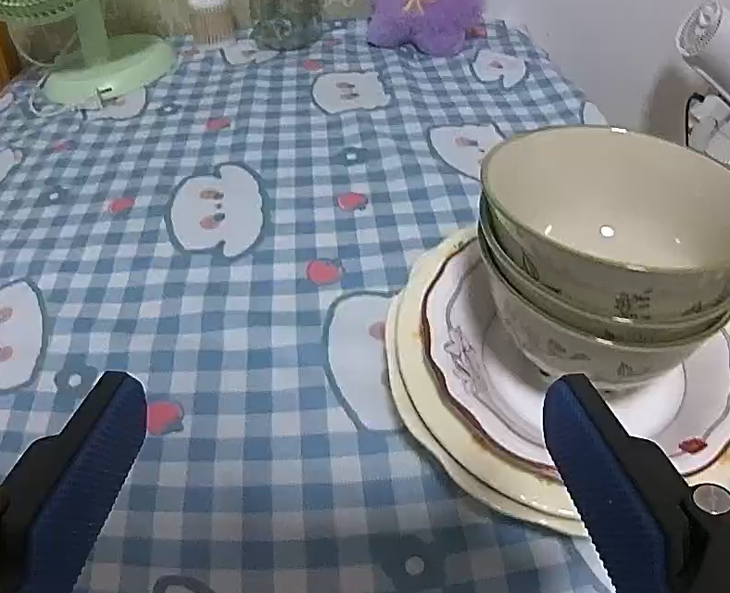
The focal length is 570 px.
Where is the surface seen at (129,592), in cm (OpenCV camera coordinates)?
(-10.8, 14.3, 22.7)

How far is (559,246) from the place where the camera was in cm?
18.9

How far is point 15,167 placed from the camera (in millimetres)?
480

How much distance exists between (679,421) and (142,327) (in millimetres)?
314

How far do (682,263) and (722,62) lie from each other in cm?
54.4

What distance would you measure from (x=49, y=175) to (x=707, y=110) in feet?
2.707

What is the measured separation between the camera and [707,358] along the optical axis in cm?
26.7

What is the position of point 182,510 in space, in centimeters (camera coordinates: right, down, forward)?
(-8.9, 10.8, 25.9)

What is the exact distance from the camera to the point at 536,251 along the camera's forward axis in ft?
0.651

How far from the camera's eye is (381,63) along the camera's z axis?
1.986 feet

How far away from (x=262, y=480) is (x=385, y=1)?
56.0 cm

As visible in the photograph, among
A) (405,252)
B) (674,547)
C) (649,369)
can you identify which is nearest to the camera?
(674,547)

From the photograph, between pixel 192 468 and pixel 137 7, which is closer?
pixel 192 468

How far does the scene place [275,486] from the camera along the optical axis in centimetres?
27.1

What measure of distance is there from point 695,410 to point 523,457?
0.104 metres

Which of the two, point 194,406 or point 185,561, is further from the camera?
point 194,406

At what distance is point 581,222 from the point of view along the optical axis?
0.904ft

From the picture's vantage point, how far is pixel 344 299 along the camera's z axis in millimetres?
360

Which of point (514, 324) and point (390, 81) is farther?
point (390, 81)

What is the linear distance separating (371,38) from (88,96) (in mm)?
350

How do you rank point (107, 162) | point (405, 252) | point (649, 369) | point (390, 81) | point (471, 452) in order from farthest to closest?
point (390, 81)
point (107, 162)
point (405, 252)
point (471, 452)
point (649, 369)

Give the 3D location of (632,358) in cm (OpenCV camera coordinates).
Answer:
(10.3, 2.6, 20.3)

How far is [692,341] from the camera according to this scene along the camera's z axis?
0.196 m
